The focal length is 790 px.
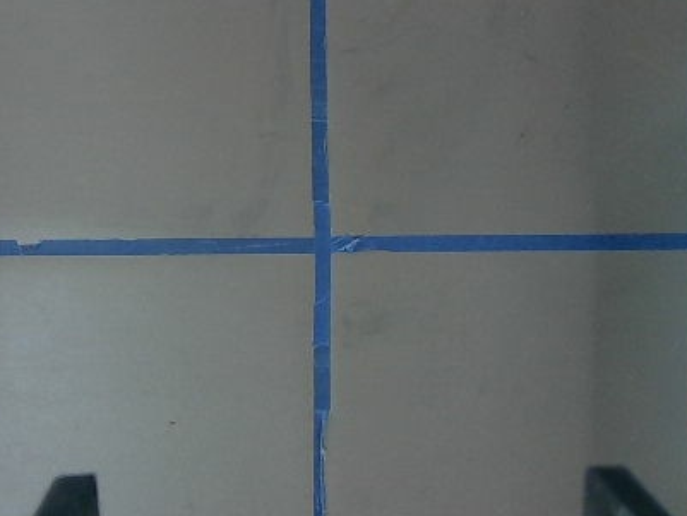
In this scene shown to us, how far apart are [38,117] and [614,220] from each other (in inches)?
14.32

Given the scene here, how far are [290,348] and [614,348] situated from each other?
0.653 feet

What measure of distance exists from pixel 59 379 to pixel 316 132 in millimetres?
223

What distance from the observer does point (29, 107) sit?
1.573 ft

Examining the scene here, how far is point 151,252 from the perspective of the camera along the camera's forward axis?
490 mm

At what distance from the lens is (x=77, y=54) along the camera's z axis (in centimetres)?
47.9

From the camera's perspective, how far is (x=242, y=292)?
0.49 m

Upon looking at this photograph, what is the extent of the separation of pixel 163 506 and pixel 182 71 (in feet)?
0.89

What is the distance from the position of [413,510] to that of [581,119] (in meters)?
0.26

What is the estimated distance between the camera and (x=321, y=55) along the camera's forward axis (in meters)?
0.49

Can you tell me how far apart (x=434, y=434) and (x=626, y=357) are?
127 millimetres

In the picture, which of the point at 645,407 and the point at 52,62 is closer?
the point at 52,62

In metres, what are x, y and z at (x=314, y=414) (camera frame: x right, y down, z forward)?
(-0.019, 0.096, 0.501)

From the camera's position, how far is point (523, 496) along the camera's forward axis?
1.674 ft

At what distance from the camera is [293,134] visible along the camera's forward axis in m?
0.49

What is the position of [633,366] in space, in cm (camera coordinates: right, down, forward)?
(17.7, 6.6, 50.8)

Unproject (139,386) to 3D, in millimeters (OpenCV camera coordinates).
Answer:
(-128, 80, 495)

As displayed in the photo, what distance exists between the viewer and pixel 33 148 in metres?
0.48

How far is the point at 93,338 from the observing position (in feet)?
1.61
